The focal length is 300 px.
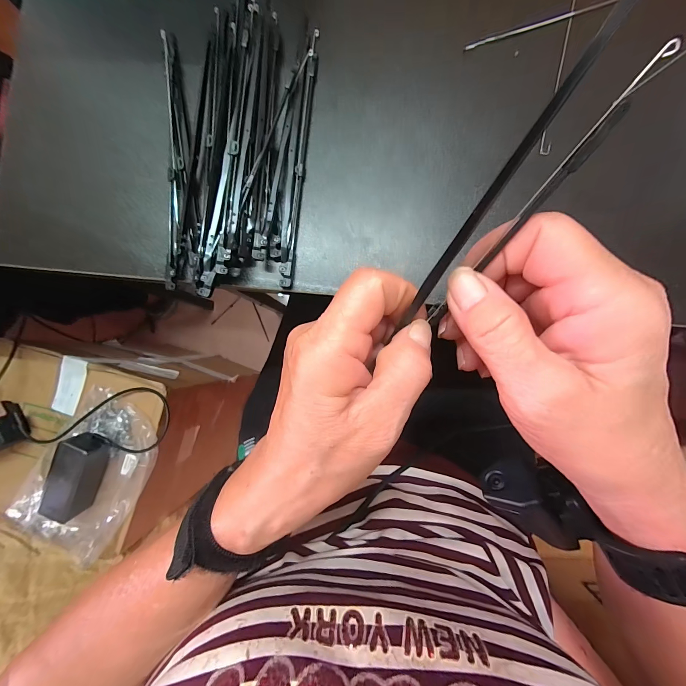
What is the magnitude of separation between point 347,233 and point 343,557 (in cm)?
24.1

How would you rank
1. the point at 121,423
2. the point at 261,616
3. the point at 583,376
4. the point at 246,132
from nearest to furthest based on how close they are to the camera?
the point at 583,376 < the point at 261,616 < the point at 246,132 < the point at 121,423

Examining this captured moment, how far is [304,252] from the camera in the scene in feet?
0.725

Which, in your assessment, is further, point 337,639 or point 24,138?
point 24,138

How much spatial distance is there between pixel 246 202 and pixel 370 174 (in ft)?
0.300

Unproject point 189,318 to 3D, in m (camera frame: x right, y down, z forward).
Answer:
(-0.531, -0.083, 1.038)

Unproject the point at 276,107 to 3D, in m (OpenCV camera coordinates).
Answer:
(-0.049, -0.172, 0.220)

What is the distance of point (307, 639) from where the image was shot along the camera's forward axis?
15.4cm

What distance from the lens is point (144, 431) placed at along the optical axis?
507 mm

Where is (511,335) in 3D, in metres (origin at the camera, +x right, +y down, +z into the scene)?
(0.063, -0.003, 0.114)

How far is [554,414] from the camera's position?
0.352ft

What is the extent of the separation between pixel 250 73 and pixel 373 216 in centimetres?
12.9

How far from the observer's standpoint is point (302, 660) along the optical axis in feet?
0.481

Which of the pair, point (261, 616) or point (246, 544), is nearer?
point (246, 544)

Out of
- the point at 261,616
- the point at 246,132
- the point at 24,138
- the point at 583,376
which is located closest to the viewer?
the point at 583,376

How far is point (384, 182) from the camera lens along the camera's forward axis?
0.219 metres

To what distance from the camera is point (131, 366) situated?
1.940ft

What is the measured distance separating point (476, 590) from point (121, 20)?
0.694 metres

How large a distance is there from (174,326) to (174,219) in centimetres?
91.0

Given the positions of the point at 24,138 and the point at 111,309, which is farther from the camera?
the point at 111,309

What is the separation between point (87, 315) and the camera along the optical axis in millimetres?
900

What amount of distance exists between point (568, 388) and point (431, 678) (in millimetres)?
158

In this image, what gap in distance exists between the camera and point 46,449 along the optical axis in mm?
531
